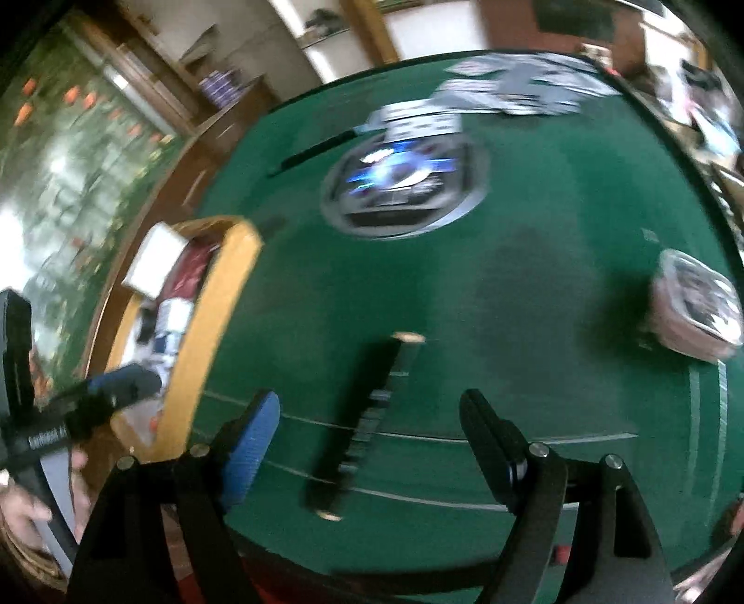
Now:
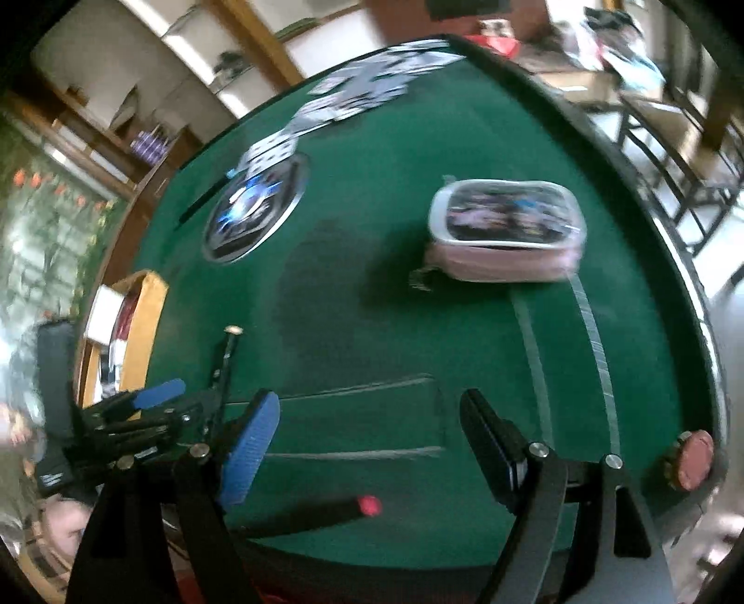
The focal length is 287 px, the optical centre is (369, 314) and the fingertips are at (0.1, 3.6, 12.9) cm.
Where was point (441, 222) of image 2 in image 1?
[674, 292]
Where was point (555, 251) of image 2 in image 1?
[729, 344]
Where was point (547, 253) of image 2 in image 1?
[726, 345]
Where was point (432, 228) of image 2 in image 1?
[663, 293]
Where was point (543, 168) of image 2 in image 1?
[707, 253]
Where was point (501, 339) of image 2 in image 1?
[682, 408]
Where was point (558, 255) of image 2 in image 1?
[728, 347]
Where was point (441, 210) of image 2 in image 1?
[672, 279]
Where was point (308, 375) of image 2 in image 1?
[520, 414]
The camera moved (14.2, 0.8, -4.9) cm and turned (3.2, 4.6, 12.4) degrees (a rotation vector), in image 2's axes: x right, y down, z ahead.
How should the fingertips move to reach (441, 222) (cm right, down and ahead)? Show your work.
In image 1: (674, 292)
Lens distortion: too large to triangulate
Depth ≈ 17.2 cm
Right of the camera ≈ 4.6 cm
Down from the camera ≈ -5.8 cm
From the fingertips = (right, down, depth) - fingertips = (4.6, -5.8, 17.2) - (0.1, 3.6, 12.9) = (4.5, -9.4, 4.3) cm
Between the fingers? no
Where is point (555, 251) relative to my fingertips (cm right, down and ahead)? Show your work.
In image 1: (729, 344)
Lens distortion: too large to triangulate
Depth ≈ 13.6 cm
Right of the camera ≈ 10.6 cm
Down from the camera ≈ -3.6 cm
From the fingertips = (right, down, depth) - fingertips = (10.6, -3.6, 13.6) - (0.1, 3.6, 12.9) = (10.5, -7.2, 0.7) cm
Between the fingers? no
